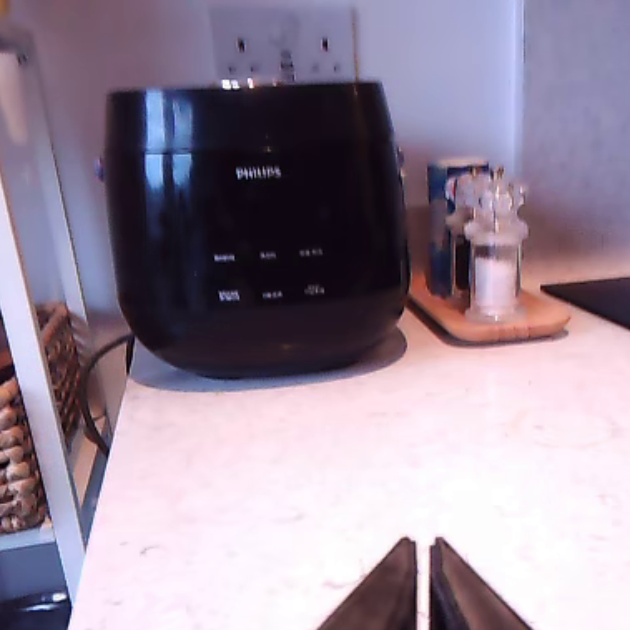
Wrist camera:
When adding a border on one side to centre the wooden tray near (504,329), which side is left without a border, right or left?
left
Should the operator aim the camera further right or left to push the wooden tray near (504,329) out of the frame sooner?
left
